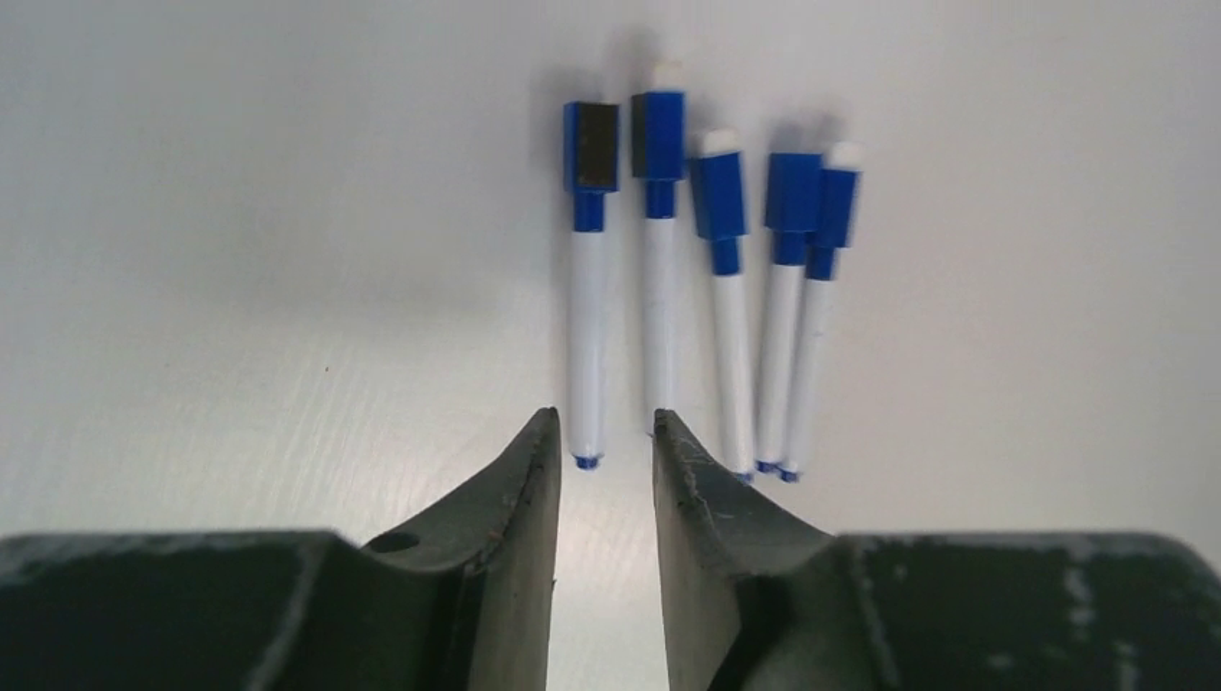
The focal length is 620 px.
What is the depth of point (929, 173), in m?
0.207
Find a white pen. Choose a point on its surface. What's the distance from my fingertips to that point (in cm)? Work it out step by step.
Where the fingertips would meet: at (607, 422), depth ≈ 14.9 cm
White pen: at (591, 118), depth ≈ 15.8 cm
Forward = object depth - fingertip depth = 15.8 - 14.9 = 0.9 cm
Right of the fingertips ≈ -0.4 cm
Down from the fingertips ≈ -7.6 cm
Total distance = sqrt(forward^2 + right^2 + down^2) = sqrt(0.9^2 + (-0.4)^2 + (-7.6)^2) = 7.7 cm
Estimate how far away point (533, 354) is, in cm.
18.0
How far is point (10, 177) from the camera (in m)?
0.133
